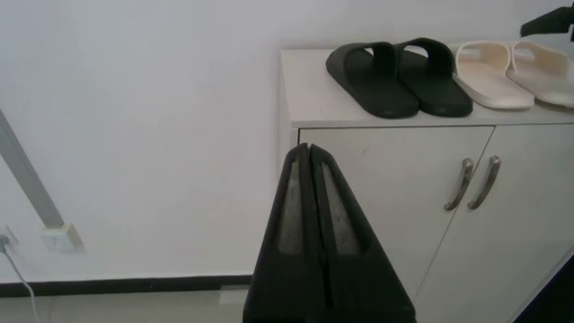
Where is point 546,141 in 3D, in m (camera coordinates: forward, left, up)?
(0.422, -0.339, 0.026)

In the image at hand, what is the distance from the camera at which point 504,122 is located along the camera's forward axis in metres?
0.400

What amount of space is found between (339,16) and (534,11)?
37.9cm

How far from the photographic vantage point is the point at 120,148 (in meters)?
0.698

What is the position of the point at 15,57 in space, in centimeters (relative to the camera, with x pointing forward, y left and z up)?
(58.1, 49.7, 18.9)

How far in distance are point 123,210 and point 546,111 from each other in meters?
0.855

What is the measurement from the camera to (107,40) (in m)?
0.577

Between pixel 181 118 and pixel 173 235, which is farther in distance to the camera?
pixel 173 235

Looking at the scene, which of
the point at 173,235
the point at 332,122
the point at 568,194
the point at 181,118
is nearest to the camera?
the point at 332,122

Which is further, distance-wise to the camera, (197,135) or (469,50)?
(197,135)

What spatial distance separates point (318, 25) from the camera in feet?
1.960

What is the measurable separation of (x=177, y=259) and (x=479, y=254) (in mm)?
753

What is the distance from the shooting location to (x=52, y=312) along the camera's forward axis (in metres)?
0.925

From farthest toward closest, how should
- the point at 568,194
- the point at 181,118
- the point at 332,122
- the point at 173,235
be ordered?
1. the point at 173,235
2. the point at 181,118
3. the point at 568,194
4. the point at 332,122

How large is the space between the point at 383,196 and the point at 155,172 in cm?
52.4

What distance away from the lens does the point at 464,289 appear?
2.061ft

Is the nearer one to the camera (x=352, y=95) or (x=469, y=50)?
(x=352, y=95)

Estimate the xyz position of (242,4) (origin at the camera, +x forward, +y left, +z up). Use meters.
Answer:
(0.567, 0.078, 0.275)

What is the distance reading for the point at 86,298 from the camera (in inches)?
37.57

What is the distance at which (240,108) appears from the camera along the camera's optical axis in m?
0.667

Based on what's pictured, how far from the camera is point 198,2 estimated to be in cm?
55.9

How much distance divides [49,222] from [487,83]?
964 mm

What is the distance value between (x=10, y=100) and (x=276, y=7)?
0.547m
